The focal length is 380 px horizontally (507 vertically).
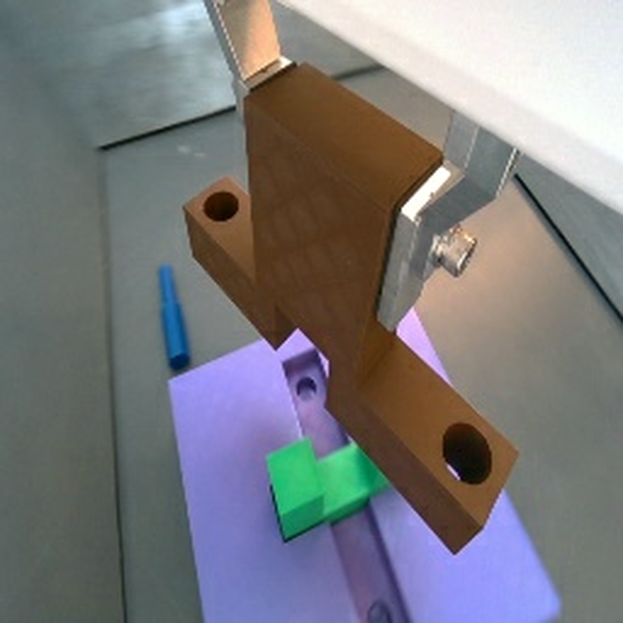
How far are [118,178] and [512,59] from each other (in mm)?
569

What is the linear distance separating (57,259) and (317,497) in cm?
35.0

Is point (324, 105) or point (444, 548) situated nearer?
point (324, 105)

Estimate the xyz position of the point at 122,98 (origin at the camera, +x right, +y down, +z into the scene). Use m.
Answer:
(-0.265, -0.237, 0.553)

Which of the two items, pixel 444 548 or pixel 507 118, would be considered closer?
pixel 507 118

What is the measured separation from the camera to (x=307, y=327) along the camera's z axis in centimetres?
17.6

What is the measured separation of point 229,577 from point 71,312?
0.267 m

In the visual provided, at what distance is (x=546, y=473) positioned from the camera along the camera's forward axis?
1.137 ft

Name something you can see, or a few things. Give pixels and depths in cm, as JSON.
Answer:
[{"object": "purple board", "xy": [247, 490], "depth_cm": 29.4}]

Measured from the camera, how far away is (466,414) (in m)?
0.164

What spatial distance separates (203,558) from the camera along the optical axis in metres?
0.274

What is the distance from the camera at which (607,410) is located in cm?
37.1

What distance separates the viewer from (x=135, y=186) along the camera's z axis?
1.731 ft

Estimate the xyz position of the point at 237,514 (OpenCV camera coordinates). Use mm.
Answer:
(-50, 114, 287)

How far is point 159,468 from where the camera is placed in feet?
1.173

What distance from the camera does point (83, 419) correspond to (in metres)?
0.350
